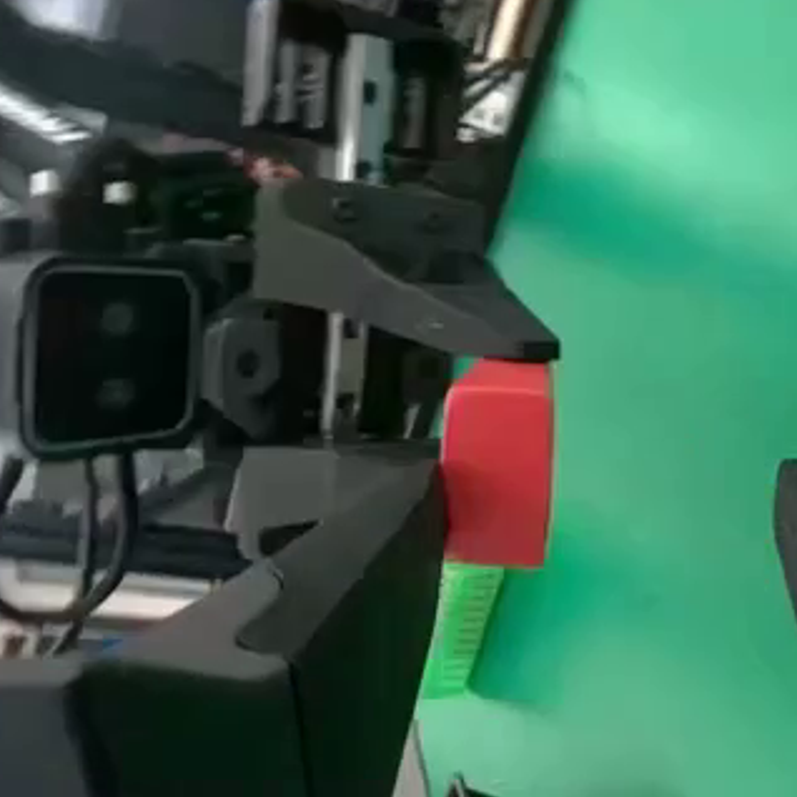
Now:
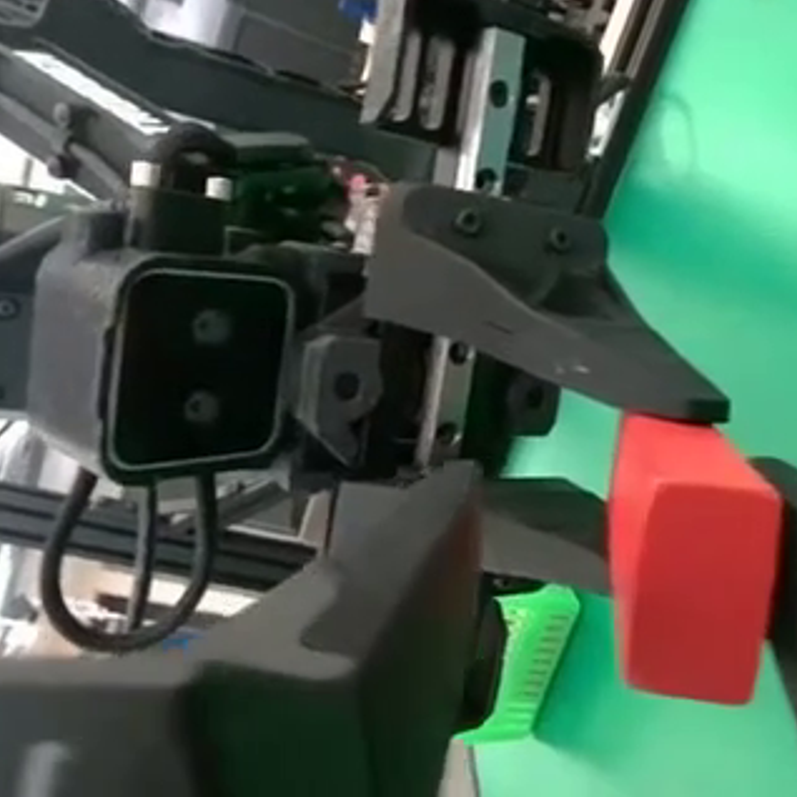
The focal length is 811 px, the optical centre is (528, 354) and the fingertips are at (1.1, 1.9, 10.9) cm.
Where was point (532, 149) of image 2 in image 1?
[409, 141]
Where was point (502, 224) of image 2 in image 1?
[377, 209]
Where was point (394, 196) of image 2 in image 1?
[271, 190]
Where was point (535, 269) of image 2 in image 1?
[410, 247]
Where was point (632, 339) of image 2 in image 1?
[483, 298]
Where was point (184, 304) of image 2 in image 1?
[90, 298]
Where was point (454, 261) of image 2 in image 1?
[331, 243]
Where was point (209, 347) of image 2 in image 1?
[117, 336]
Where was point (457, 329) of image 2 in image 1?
[340, 304]
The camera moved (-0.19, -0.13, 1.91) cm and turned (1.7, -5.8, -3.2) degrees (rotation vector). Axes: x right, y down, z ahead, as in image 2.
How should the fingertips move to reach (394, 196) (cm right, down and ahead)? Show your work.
In image 1: (271, 190)
Lens distortion: too large to triangulate
Estimated depth ≈ 17.1 cm
Right of the camera = (x - centre x) × depth / focal length = (394 - 528) × 17.1 / 811 = -2.8 cm
Down from the camera = (y - centre y) × depth / focal length = (196 - 354) × 17.1 / 811 = -3.3 cm
Offset = (right, down, depth) - fingertips = (-2.8, -3.3, 17.1) - (1.1, 1.9, 10.9) = (-3.9, -5.2, 6.2) cm
Between the fingers? no
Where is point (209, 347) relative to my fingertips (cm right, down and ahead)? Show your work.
In image 1: (117, 336)
Lens distortion: small
With the camera's turn undone = (117, 336) rotated by (-1.7, 5.8, 3.2) degrees = (217, 341)
Shift in x = 217 - 209 = 8 px, too small to triangulate
Estimated depth ≈ 18.5 cm
Right of the camera = (x - centre x) × depth / focal length = (209 - 528) × 18.5 / 811 = -7.3 cm
Down from the camera = (y - centre y) × depth / focal length = (347 - 354) × 18.5 / 811 = -0.2 cm
Offset = (right, down, depth) - fingertips = (-7.3, -0.2, 18.5) - (1.1, 1.9, 10.9) = (-8.4, -2.1, 7.6) cm
Between the fingers? no
